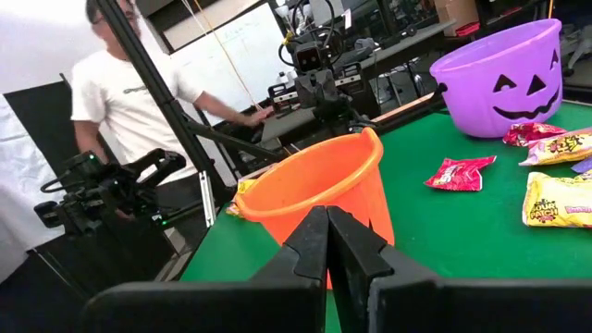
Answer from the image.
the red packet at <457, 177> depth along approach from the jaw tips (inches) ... 11.2
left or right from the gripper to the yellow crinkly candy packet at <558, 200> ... right
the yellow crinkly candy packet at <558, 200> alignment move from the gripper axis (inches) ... 9.2 to the right, then 2.9 down
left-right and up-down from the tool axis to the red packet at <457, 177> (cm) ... 20.3 to the right, then 10.1 down
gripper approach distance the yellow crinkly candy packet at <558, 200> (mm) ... 158
